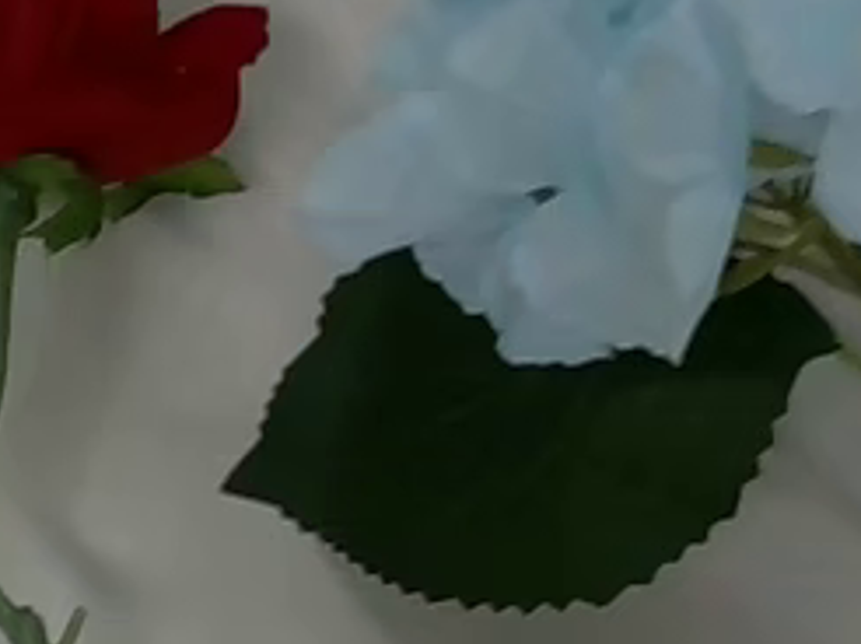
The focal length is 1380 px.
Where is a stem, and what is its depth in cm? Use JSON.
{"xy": [5, 218], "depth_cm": 25.0}
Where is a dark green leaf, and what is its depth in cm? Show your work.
Position in the image: (407, 435)
Edges: (269, 416), (761, 454)
Size in pixels = sqrt((761 - 269)^2 + (454 - 416)^2) = 493 px
Physical size ≈ 9.5 cm
Depth = focal length * physical size / size in pixels = 1380 * 9.5 / 493 = 26.6 cm
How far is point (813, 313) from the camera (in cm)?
24.1
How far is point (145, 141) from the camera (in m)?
0.236
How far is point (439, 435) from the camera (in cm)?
26.2
